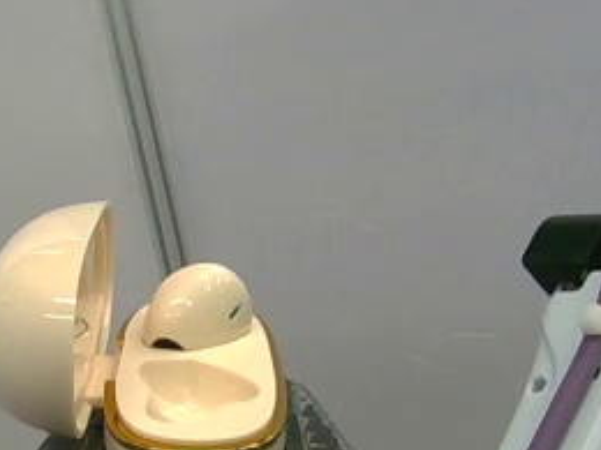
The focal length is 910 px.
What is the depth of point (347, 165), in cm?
93.9
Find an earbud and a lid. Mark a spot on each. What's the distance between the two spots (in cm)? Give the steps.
Earbud: pixel (202, 303), depth ≈ 13.8 cm
Lid: pixel (42, 315), depth ≈ 13.0 cm
Offset across the image ≈ 2.3 cm
Depth offset = 13.8 - 13.0 = 0.8 cm
Total distance = √(offset across the image² + depth offset²) = √(2.3² + 0.8²) = 2.4 cm
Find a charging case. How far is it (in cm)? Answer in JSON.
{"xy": [195, 418], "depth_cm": 12.4}
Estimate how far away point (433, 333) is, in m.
0.932
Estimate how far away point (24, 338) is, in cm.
13.0
